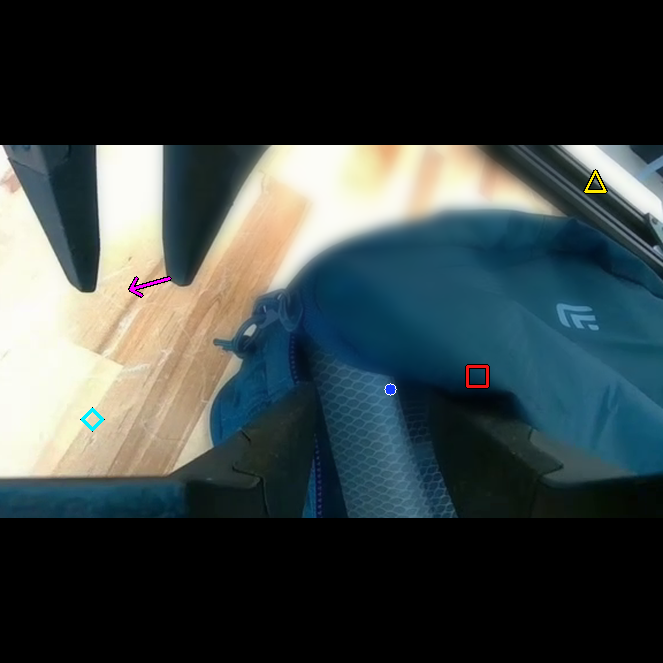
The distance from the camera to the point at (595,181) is 496 mm.
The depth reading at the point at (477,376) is 90 mm.
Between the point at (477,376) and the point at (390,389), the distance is 28 mm.
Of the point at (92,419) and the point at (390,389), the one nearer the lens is the point at (390,389).
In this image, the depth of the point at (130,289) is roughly 200 mm.
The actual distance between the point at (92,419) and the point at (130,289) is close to 68 mm.
